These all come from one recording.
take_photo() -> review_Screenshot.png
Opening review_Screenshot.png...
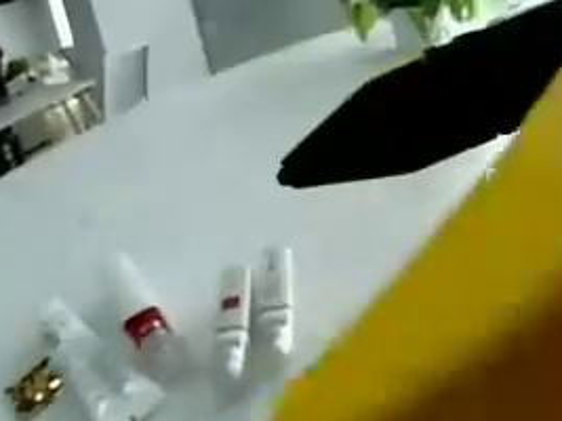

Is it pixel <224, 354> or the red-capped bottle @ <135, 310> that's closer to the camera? pixel <224, 354>
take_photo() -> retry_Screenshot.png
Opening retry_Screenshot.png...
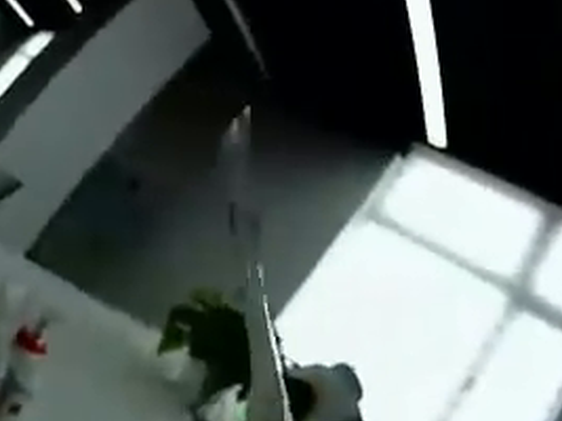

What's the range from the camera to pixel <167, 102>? ~412.5 cm
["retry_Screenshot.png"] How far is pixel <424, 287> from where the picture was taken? ~258.9 cm
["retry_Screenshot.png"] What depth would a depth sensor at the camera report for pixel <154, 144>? ~385.5 cm
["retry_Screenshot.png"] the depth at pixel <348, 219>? ~296.3 cm
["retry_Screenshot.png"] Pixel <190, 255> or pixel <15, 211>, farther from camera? pixel <190, 255>
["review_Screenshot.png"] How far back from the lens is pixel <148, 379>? ~32.7 cm
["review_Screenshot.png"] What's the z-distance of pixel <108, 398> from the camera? ~31.5 cm
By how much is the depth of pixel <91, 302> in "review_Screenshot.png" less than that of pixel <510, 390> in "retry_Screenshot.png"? 167.7 cm
